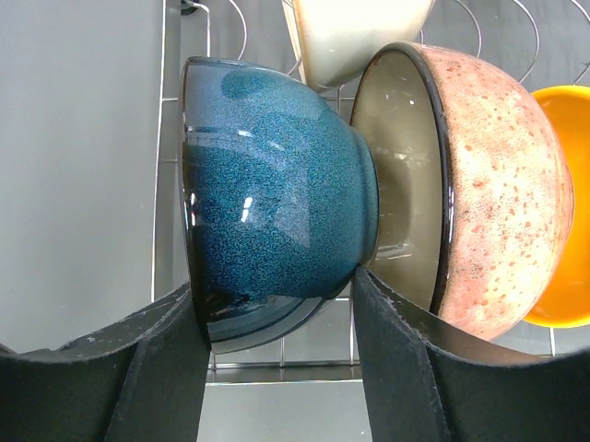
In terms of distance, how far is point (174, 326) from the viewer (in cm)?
8.7

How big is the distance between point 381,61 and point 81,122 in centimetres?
22.8

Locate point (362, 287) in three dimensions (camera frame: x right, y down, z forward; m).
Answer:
(0.023, 0.022, 0.123)

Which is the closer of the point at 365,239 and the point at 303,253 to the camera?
the point at 303,253

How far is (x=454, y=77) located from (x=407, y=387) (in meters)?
0.087

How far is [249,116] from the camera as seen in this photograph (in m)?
0.107

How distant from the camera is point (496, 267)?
0.332 ft

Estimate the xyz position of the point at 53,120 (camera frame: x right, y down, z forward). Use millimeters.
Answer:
(-180, -78, 266)

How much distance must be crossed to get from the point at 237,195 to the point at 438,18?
27.1 centimetres

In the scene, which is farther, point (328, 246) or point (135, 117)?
point (135, 117)

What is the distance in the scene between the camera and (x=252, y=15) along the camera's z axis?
282 millimetres

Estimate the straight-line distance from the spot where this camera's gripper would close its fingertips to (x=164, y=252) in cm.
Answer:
13.5

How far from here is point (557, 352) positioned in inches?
9.66

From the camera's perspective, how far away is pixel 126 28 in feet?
0.916

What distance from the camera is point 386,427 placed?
0.093m

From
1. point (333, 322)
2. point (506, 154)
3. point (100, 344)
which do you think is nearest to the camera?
point (100, 344)

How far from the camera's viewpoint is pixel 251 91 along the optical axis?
113mm

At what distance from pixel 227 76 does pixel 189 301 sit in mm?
70

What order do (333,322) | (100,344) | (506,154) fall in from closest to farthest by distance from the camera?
(100,344) → (506,154) → (333,322)

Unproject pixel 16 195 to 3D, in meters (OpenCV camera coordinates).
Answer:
(-0.201, -0.020, 0.257)

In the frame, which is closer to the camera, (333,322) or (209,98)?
(209,98)

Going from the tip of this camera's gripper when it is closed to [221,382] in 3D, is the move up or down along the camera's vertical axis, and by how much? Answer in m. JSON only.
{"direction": "down", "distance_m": 0.085}

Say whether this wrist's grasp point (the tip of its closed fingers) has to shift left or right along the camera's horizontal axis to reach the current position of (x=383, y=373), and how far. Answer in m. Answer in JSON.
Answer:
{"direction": "right", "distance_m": 0.027}

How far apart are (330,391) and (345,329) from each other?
0.138 ft

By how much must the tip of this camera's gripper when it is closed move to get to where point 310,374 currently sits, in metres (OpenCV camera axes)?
(0.014, 0.080, 0.092)

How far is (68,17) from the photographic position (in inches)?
11.01

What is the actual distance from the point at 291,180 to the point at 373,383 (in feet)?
0.215
